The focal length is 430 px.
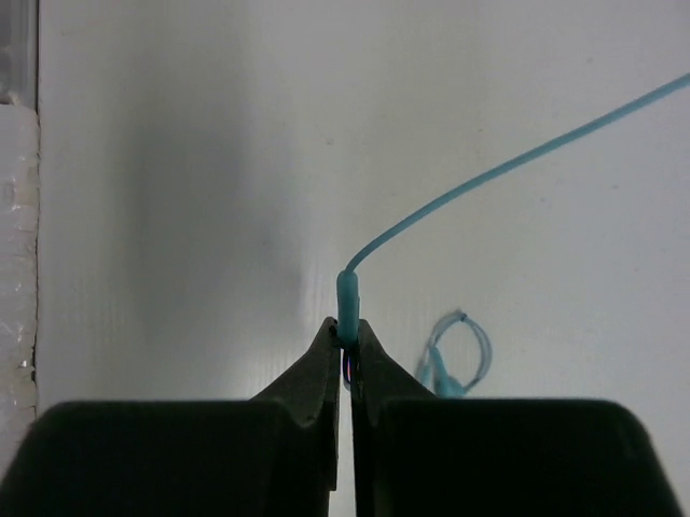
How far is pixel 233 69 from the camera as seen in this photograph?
225mm

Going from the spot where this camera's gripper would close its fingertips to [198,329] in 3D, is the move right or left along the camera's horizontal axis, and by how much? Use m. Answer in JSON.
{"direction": "left", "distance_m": 0.075}

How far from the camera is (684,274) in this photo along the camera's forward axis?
0.298 meters

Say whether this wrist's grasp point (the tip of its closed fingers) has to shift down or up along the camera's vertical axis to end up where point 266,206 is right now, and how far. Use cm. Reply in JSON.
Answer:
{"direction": "up", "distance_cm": 5.6}

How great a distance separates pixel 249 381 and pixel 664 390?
29.1 cm

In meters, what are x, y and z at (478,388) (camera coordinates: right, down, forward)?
(0.084, 0.077, 0.263)

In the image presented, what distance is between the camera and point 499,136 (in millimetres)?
261

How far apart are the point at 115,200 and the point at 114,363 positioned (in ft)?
0.274

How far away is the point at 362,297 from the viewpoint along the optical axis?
24.4 cm

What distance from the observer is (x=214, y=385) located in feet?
0.745

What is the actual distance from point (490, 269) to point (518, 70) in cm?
12.8

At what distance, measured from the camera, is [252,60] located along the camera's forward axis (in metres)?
0.226

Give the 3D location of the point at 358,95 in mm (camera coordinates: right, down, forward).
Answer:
(8, -97, 240)

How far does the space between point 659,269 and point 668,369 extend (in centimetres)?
7.3

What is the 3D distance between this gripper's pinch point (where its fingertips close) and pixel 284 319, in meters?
0.091

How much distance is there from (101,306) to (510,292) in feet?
0.770

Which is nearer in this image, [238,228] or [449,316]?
[238,228]

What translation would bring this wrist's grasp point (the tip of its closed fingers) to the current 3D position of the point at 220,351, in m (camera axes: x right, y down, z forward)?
(-0.065, 0.023, 0.079)

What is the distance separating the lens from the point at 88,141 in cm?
21.1

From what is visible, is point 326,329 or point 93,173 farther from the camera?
point 93,173

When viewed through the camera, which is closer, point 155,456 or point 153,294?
point 155,456

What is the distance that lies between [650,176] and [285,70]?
0.257 metres

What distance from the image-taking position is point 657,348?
0.294 metres

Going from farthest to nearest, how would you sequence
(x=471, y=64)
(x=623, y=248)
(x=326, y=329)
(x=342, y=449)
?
(x=623, y=248)
(x=471, y=64)
(x=326, y=329)
(x=342, y=449)

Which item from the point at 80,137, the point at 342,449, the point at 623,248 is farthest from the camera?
the point at 623,248

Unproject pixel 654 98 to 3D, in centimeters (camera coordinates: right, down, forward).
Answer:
(21.6, -11.6, 28.6)

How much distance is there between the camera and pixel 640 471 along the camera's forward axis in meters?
0.030
